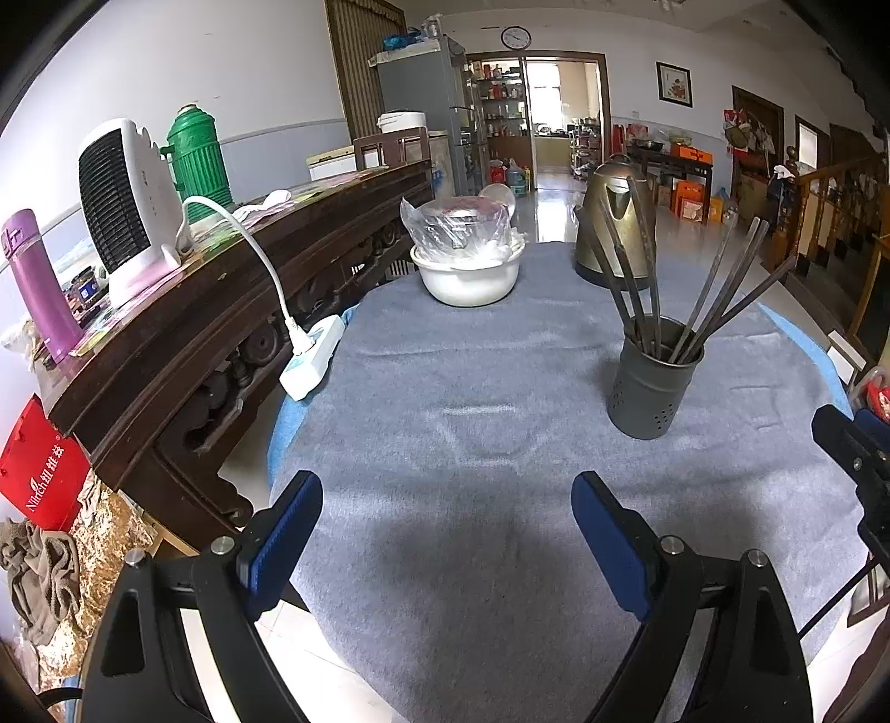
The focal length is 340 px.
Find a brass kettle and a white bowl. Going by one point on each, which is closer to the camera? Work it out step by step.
Brass kettle: pixel (607, 182), depth ~ 44.1 cm
White bowl: pixel (455, 287), depth ~ 50.0 cm
Depths: 44.1 < 50.0
Closer to the camera: brass kettle
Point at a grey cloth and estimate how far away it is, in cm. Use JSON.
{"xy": [449, 573], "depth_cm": 24.0}
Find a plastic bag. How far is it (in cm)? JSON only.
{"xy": [461, 232], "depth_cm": 44.8}
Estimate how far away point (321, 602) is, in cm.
22.7
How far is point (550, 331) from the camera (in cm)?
45.9
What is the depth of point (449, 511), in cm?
28.2
